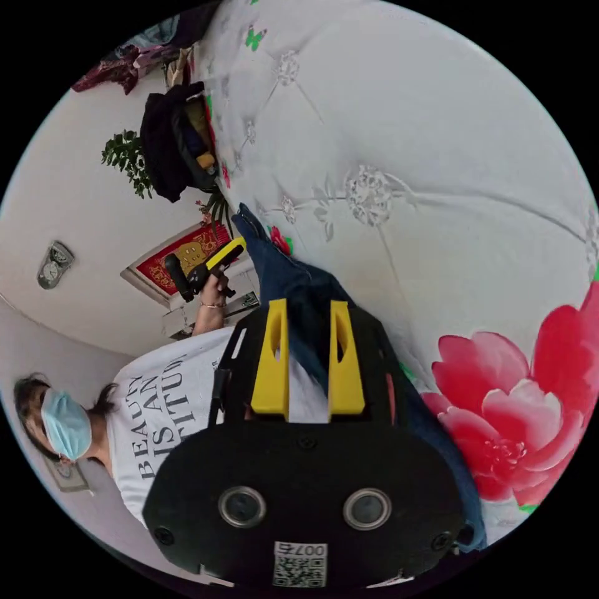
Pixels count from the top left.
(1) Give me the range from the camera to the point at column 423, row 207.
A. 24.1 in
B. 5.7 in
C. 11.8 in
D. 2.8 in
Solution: D
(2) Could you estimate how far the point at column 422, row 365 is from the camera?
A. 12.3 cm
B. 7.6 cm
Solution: A
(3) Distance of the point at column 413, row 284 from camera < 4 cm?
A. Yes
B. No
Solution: B
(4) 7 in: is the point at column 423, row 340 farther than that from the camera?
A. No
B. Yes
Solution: A
